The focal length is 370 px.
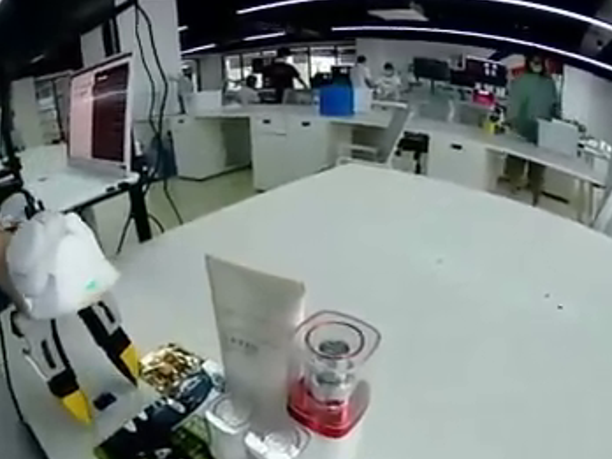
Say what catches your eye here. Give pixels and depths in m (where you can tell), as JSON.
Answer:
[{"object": "round table", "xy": [531, 342], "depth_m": 0.402}, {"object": "sachets", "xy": [159, 433], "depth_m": 0.271}, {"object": "clear bottle", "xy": [329, 378]}, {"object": "tube", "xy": [254, 327], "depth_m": 0.183}]

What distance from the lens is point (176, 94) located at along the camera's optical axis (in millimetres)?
3674

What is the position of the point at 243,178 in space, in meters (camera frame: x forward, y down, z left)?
(3.760, -0.532, 0.623)

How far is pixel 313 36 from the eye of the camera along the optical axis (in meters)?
5.49

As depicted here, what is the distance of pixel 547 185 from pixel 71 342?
444.6cm

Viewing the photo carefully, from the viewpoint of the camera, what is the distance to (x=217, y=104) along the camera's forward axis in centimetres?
368.8

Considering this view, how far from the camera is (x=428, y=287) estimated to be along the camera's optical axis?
1.697ft

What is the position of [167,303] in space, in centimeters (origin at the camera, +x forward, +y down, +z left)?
(47.1, 9.7, 18.7)

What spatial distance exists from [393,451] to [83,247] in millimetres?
294

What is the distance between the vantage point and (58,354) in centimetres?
24.3

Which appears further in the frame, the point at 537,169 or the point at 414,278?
the point at 537,169

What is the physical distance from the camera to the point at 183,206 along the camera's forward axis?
3.02m

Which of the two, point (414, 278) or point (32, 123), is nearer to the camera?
point (414, 278)

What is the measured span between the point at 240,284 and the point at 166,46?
15.770 feet

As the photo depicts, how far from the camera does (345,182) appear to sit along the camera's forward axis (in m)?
1.02

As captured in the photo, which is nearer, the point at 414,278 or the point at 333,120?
the point at 414,278

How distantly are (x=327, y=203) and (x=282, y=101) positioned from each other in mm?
3609

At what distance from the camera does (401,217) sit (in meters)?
0.78
